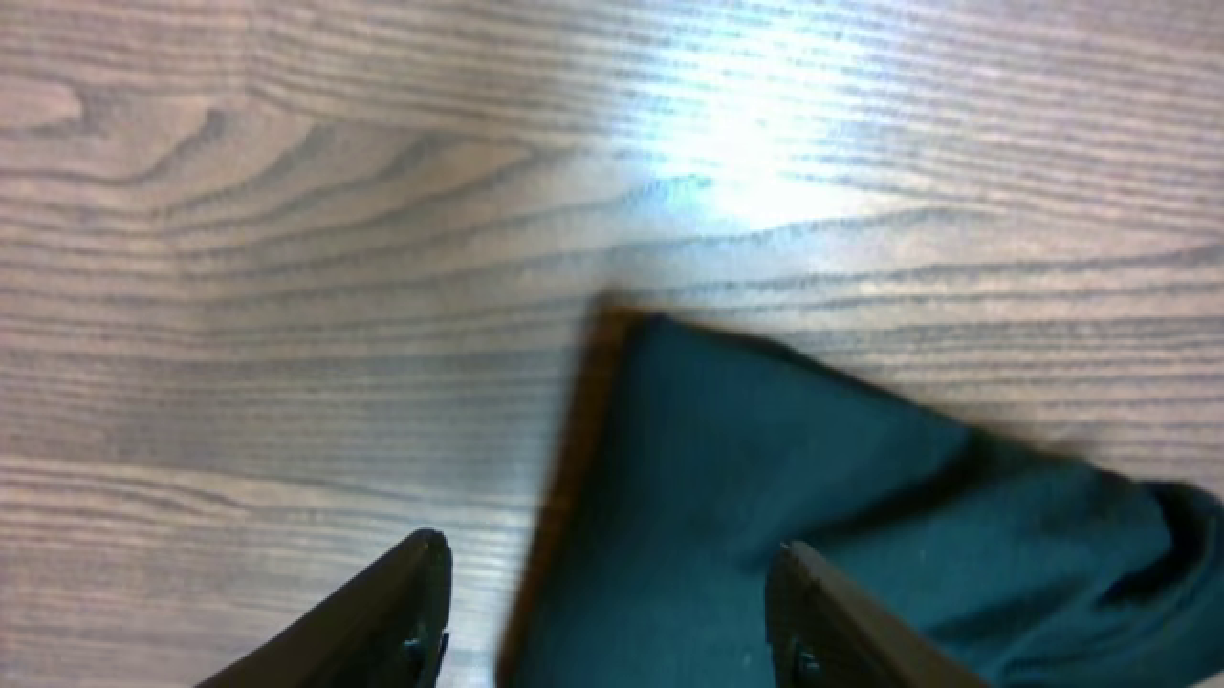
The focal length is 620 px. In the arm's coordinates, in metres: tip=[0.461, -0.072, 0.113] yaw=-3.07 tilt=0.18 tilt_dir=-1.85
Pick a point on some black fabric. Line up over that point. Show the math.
Black fabric: pixel (1043, 560)
Where the gripper would land: (589, 345)
Error right in the image ≈ 0.169 m
Error up in the image ≈ -0.082 m
Image right, in the arm's axes = (cos(yaw), sin(yaw)) = (cos(-3.07), sin(-3.07)) = (-0.997, -0.072)
Image up, in the arm's axes = (-sin(yaw), cos(yaw)) = (0.072, -0.997)
Move = error right × image right + error up × image up = 0.169 × (-0.997, -0.072) + (-0.082) × (0.072, -0.997) = (-0.174, 0.070) m
Goal = tip + move = (0.461, -0.072) + (-0.174, 0.070) = (0.287, -0.002) m
Length of the move = √((-0.174)² + 0.070²) = 0.188 m
Already lined up (within 0.02 m)? 0.188 ≥ 0.02, so no
